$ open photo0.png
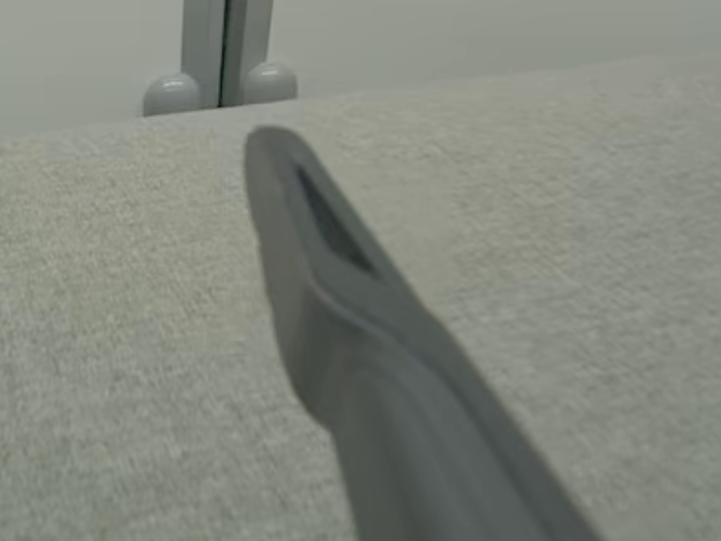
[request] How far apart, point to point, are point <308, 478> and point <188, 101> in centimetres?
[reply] About 47.0 centimeters.
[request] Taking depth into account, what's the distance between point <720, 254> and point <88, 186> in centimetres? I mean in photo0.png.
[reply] About 16.0 centimeters.
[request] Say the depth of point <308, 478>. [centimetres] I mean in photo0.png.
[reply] About 17.0 centimeters.
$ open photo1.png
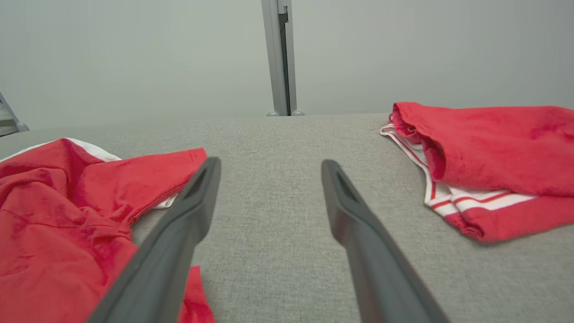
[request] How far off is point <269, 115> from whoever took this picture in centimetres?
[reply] About 73.2 centimeters.
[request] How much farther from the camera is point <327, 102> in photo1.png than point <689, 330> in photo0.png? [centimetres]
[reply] 47.9 centimeters.
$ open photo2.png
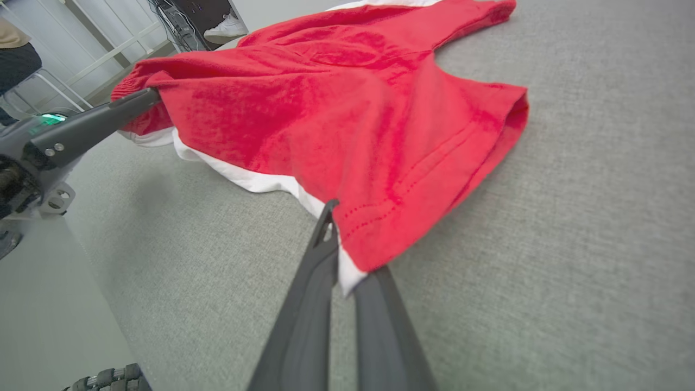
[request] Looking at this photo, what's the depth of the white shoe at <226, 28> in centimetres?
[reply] About 179.0 centimeters.
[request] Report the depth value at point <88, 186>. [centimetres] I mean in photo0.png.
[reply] About 25.1 centimeters.
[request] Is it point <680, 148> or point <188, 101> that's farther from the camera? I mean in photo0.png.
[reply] Point <188, 101>.
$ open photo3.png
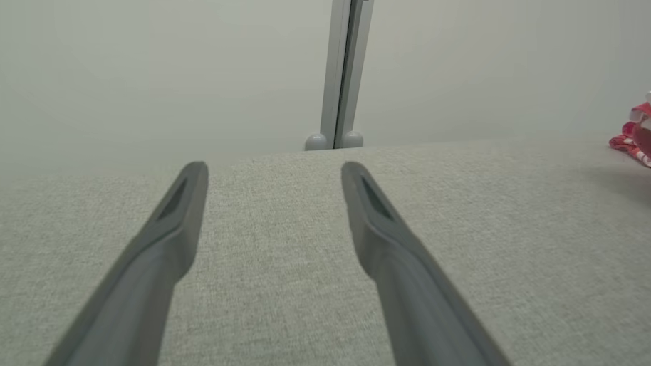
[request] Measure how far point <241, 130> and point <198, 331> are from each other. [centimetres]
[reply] About 47.1 centimeters.
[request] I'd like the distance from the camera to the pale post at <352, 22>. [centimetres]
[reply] About 55.8 centimeters.
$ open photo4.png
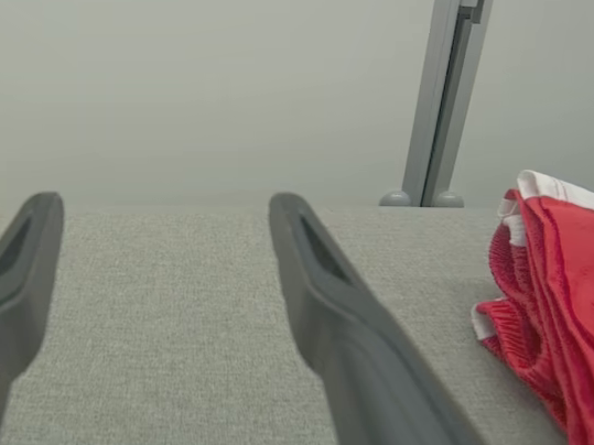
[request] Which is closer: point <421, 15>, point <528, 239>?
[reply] Point <528, 239>.
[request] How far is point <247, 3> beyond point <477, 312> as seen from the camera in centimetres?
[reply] About 30.9 centimeters.
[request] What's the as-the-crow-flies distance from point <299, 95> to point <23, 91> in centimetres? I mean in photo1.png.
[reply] About 95.1 centimeters.
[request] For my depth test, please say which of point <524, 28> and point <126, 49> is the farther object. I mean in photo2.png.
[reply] Point <126, 49>.
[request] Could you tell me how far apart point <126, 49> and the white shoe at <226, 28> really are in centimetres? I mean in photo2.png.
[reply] About 169.4 centimeters.
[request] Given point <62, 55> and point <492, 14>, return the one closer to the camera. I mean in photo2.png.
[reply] Point <492, 14>.
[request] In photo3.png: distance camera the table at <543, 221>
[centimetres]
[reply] About 25.7 centimeters.
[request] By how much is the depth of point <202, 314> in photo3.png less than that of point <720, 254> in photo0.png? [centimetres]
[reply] 7.8 centimeters.
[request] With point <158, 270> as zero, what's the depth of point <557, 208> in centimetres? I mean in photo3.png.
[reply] About 20.2 centimeters.
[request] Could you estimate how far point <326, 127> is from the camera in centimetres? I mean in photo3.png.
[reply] About 64.7 centimeters.
